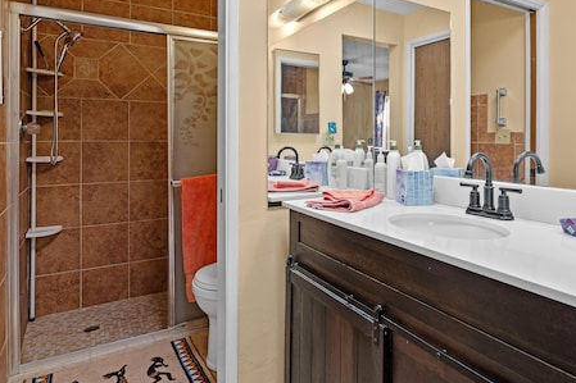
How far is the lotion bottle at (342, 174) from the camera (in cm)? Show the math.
Opposite edges: (342, 157), (341, 189)
True size ≈ 16.4 cm
Apparent size = √((342 - 341)² + (189 - 157)²) = 32 px
Focal length ≈ 370 px
Distance = focal length × true size / apparent size = 370 × 16.4 / 32 = 189.6 cm
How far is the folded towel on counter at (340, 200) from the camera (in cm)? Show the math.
Opposite edges: (306, 201), (381, 202)
True size ≈ 29.7 cm
Apparent size = √((381 - 306)² + (202 - 201)²) = 75 px
Distance = focal length × true size / apparent size = 370 × 29.7 / 75 = 146.5 cm
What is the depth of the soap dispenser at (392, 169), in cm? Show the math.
Opposite edges: (395, 140), (389, 199)
True size ≈ 27.3 cm
Apparent size = √((395 - 389)² + (199 - 140)²) = 59 px
Distance = focal length × true size / apparent size = 370 × 27.3 / 59 = 171.2 cm
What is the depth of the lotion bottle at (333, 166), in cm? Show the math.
Opposite edges: (336, 144), (332, 187)
True size ≈ 22.3 cm
Apparent size = √((336 - 332)² + (187 - 144)²) = 43 px
Distance = focal length × true size / apparent size = 370 × 22.3 / 43 = 191.9 cm
